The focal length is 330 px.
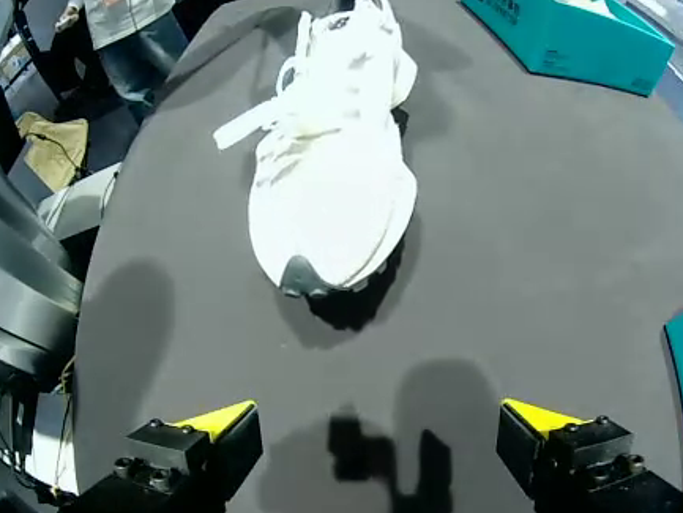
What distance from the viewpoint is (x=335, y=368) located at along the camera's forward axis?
0.781 feet

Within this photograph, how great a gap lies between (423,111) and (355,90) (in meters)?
0.216

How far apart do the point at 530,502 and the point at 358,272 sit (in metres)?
0.212

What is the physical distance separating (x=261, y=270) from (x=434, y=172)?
0.190m

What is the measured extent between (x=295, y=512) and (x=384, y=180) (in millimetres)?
230

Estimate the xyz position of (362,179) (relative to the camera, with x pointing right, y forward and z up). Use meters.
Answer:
(0.010, 0.174, 0.041)

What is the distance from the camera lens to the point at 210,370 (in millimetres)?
248

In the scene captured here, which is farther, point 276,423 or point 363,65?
point 276,423

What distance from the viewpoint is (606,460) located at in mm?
50

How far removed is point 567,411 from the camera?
7.63 inches

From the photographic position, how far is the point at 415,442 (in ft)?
0.669

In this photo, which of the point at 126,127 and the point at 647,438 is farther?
the point at 126,127

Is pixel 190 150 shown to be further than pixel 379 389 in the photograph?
Yes

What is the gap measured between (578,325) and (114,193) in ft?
1.810

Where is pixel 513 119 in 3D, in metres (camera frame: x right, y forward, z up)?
(0.206, 0.350, 0.176)

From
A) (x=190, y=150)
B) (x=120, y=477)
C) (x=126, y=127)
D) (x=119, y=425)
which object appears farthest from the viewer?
(x=126, y=127)

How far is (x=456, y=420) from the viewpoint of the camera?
207 mm

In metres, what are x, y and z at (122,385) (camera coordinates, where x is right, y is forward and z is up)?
(-0.212, 0.249, -0.114)

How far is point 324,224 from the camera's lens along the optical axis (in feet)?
0.568

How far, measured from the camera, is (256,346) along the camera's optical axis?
254mm

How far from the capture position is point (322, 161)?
17.9 centimetres

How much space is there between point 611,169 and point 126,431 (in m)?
0.594

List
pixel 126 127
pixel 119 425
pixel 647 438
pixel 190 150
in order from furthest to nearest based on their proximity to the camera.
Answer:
1. pixel 126 127
2. pixel 190 150
3. pixel 119 425
4. pixel 647 438
